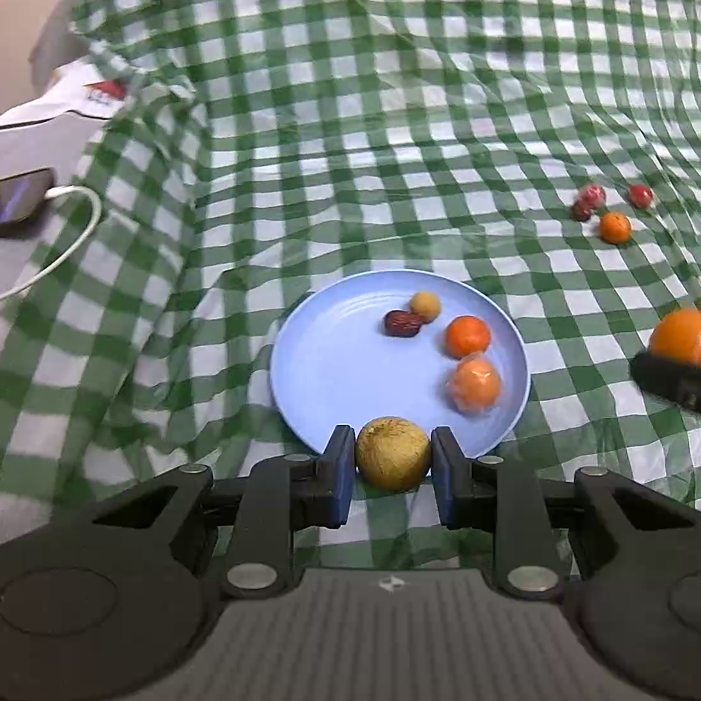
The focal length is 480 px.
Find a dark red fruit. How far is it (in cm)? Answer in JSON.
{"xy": [639, 195], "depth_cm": 54.1}
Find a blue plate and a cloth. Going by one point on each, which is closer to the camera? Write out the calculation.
Blue plate: at (336, 369), depth: about 37.9 cm
Cloth: at (389, 79), depth: about 62.0 cm
Depths: 37.9 < 62.0
Closer: blue plate
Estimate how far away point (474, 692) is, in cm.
3.9
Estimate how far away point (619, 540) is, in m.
0.065
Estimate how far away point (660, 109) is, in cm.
66.8
